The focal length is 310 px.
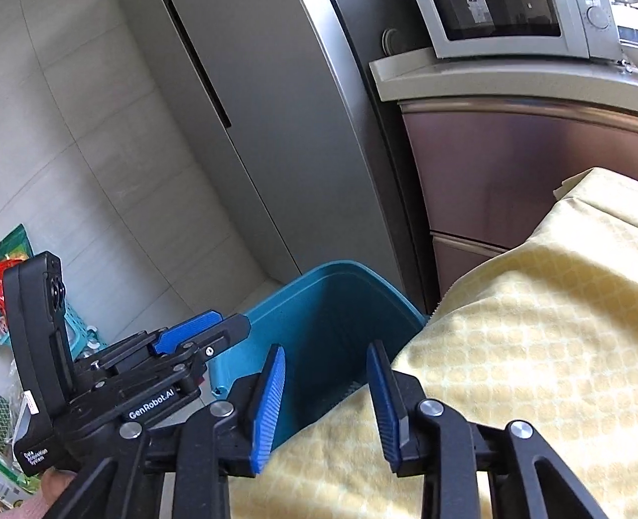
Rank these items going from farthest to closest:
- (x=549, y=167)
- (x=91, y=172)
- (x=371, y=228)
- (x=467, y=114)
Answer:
1. (x=91, y=172)
2. (x=371, y=228)
3. (x=467, y=114)
4. (x=549, y=167)

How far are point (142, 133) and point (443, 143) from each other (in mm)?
1147

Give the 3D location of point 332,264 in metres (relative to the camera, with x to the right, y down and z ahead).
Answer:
(0.015, 0.006, 0.347)

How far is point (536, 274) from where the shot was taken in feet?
0.542

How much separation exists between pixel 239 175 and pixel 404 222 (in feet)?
2.022

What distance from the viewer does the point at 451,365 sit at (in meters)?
0.150

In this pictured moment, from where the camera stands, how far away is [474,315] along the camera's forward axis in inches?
6.61

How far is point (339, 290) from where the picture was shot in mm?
357

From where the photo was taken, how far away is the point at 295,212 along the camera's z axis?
930mm

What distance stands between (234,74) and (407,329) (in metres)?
0.734

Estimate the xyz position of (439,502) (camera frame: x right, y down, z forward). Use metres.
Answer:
(0.024, 0.048, 0.043)

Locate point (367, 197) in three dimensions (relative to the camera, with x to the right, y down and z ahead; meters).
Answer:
(0.107, -0.136, 0.659)

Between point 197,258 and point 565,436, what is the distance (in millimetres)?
1431

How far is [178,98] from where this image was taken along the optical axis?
3.165ft

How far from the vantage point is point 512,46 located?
0.423 meters

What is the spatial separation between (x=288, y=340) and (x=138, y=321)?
116.2 centimetres

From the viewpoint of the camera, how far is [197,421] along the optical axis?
0.071 metres

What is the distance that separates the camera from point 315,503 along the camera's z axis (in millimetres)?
113

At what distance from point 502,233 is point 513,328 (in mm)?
498

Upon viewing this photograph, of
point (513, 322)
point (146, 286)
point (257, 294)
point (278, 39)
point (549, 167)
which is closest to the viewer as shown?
point (513, 322)

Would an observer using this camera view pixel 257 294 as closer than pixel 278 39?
No

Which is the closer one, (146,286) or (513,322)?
(513,322)

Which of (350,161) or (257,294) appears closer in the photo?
(350,161)
